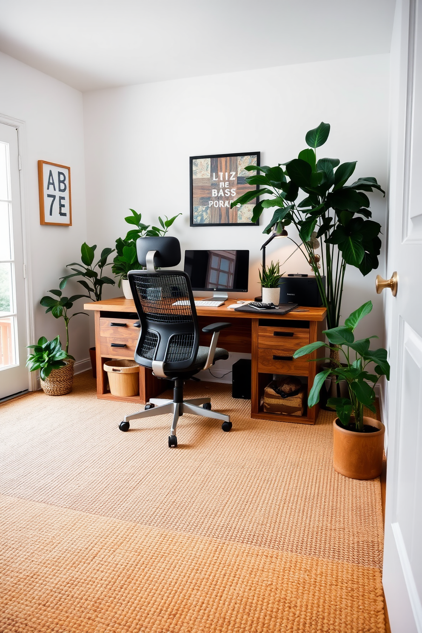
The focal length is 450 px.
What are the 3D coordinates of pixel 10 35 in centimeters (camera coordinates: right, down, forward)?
(-131, -185, 295)

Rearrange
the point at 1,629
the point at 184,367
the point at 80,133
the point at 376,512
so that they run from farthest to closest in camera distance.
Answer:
the point at 80,133
the point at 184,367
the point at 376,512
the point at 1,629

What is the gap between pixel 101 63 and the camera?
3.41m

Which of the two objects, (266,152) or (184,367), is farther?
(266,152)

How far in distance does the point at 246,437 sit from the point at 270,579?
1.20m

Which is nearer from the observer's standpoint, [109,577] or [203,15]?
[109,577]

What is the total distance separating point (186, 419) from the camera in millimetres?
3045

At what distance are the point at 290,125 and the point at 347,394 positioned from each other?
210cm

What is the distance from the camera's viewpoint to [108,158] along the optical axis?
4.08m

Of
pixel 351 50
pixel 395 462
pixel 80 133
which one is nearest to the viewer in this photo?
pixel 395 462

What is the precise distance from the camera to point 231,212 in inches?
146

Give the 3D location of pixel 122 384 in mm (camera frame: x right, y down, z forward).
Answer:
(-672, 517, 3398)

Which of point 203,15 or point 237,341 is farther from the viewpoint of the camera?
point 237,341

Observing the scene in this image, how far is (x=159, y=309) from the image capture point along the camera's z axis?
2.68 metres

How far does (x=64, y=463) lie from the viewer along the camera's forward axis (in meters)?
2.44

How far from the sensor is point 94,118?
4.08 m

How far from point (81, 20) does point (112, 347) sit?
215 centimetres

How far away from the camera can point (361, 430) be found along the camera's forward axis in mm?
2238

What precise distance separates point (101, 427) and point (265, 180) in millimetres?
1952

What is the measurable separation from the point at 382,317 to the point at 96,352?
2.20 meters

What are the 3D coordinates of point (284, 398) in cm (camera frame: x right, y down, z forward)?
(49, 55, 301)

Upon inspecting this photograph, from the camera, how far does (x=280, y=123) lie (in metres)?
3.51

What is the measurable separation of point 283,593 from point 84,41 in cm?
336
